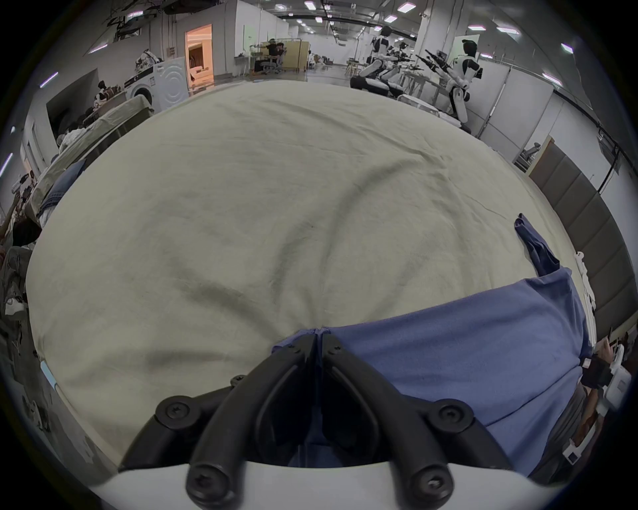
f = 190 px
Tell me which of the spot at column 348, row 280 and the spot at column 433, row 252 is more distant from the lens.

the spot at column 433, row 252

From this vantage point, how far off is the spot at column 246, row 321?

approximately 100 millimetres

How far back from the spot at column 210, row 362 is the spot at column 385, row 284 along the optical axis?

approximately 41 millimetres

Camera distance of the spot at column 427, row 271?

approximately 135 millimetres

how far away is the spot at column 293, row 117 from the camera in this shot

approximately 274 millimetres

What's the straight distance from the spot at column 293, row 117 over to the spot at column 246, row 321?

approximately 333 millimetres

